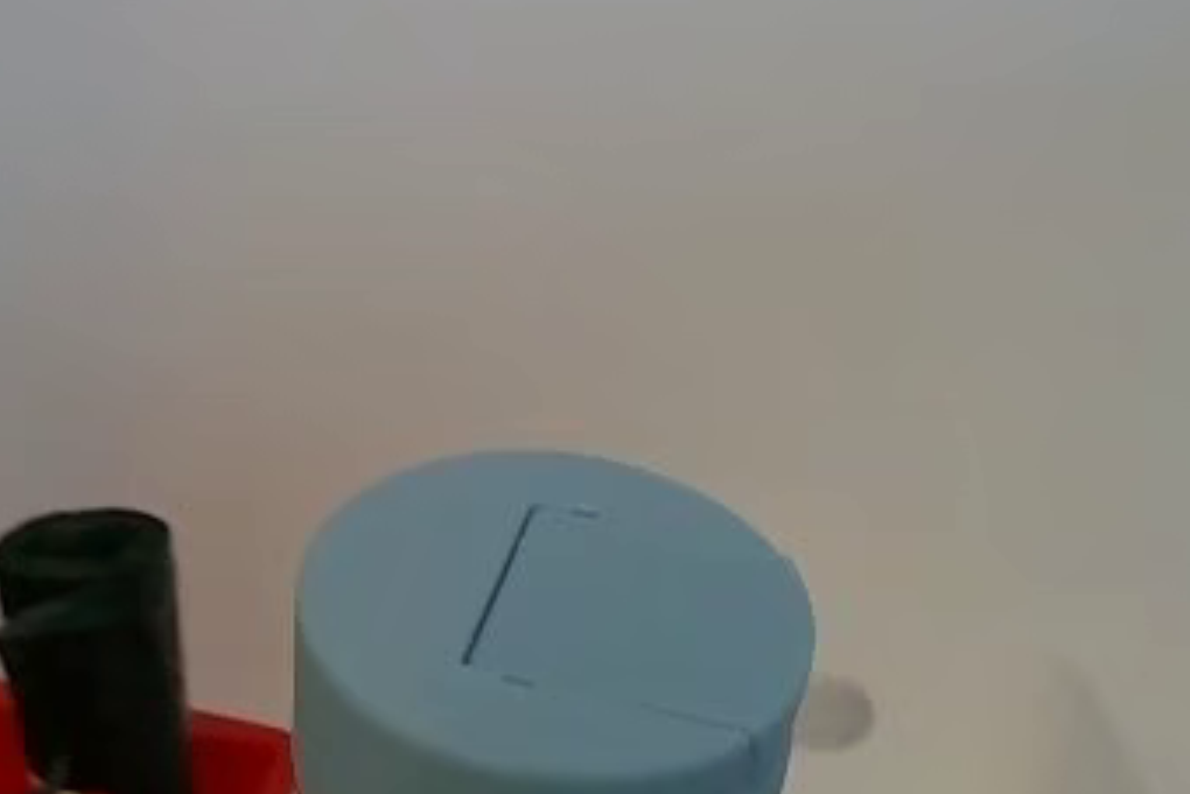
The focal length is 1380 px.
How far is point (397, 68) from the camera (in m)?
0.440
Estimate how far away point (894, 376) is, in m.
0.453
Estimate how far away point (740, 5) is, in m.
0.413
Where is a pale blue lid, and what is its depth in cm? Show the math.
Position in the image: (554, 652)
Edges: (299, 660), (788, 730)
Span in pixels = √((788 − 299)² + (730 − 660)²) = 494 px
Real span ≈ 4.0 cm
Distance from the camera = focal length × real span / span in pixels = 1380 × 4.0 / 494 = 11.2 cm
